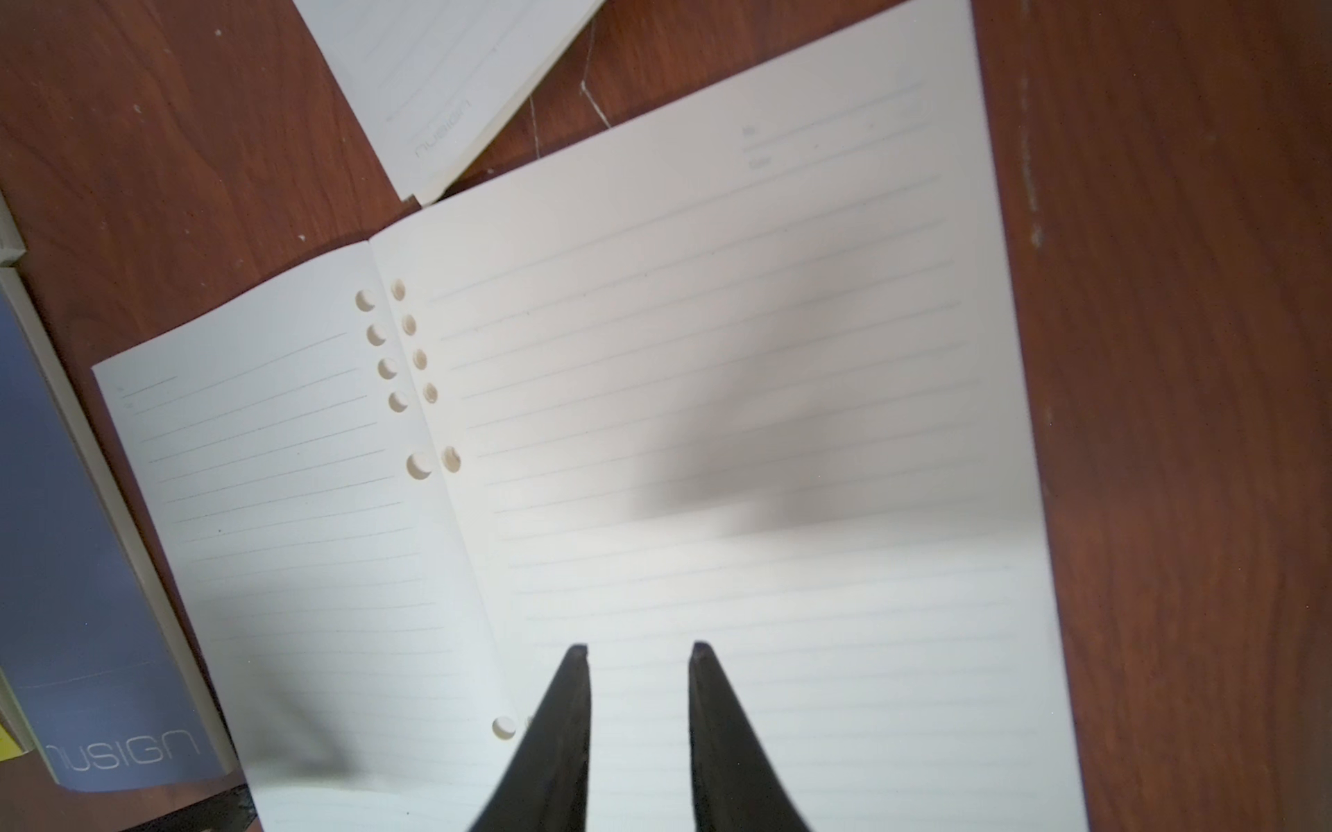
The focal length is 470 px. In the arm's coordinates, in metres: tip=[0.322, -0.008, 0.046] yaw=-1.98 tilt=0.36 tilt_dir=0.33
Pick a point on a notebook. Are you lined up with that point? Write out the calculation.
Notebook: at (635, 411)
Going straight down, the gripper lands at: (684, 580)
Offset right in the image ~ -0.014 m
Offset up in the image ~ 0.044 m
Image right, in the arm's axes = (cos(yaw), sin(yaw)) = (cos(-1.98), sin(-1.98)) = (-0.398, -0.917)
Image up, in the arm's axes = (-sin(yaw), cos(yaw)) = (0.917, -0.398)
Move = offset right * image right + offset up * image up = -0.014 * (-0.398, -0.917) + 0.044 * (0.917, -0.398) = (0.046, -0.005) m
New position = tip + move = (0.322, -0.008) + (0.046, -0.005) = (0.368, -0.013) m
Distance to move = sqrt(0.046**2 + (-0.005)**2) = 0.046 m
Lined up (within 0.02 m)? 0.046 >= 0.02, so no
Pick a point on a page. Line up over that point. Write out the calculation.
Page: at (437, 67)
Going straight down, the gripper lands at: (684, 580)
Offset right in the image ~ -0.065 m
Offset up in the image ~ 0.124 m
Image right, in the arm's axes = (cos(yaw), sin(yaw)) = (cos(-1.98), sin(-1.98)) = (-0.398, -0.917)
Image up, in the arm's axes = (-sin(yaw), cos(yaw)) = (0.917, -0.398)
Move = offset right * image right + offset up * image up = -0.065 * (-0.398, -0.917) + 0.124 * (0.917, -0.398) = (0.140, 0.010) m
New position = tip + move = (0.322, -0.008) + (0.140, 0.010) = (0.462, 0.002) m
Distance to move = sqrt(0.140**2 + 0.010**2) = 0.140 m
Lined up before moving (within 0.02 m)? 0.140 >= 0.02, so no
